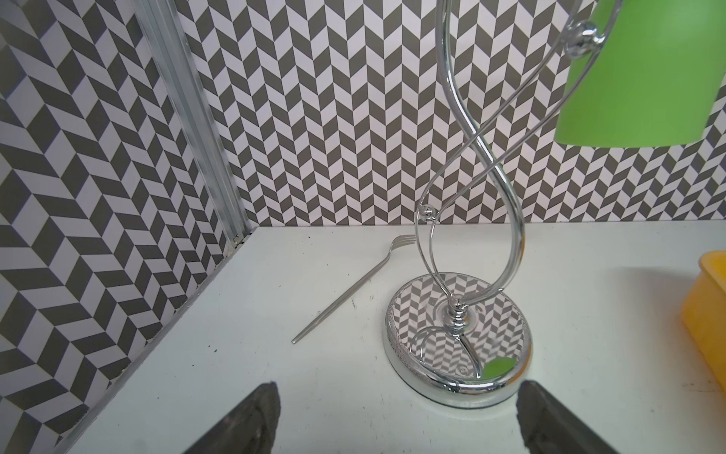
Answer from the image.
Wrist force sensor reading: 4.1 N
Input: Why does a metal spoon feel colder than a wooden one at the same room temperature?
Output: Metal conducts heat away from your hand faster than wood does.
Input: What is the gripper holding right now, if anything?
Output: The gripper isn't holding anything.
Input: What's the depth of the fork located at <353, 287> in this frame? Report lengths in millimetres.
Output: I'd say 342 mm.
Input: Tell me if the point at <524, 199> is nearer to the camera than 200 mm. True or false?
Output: false
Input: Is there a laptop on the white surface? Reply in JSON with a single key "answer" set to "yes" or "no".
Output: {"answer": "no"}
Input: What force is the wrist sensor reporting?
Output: 4.1 N
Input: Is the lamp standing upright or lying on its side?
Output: The lamp is standing upright.
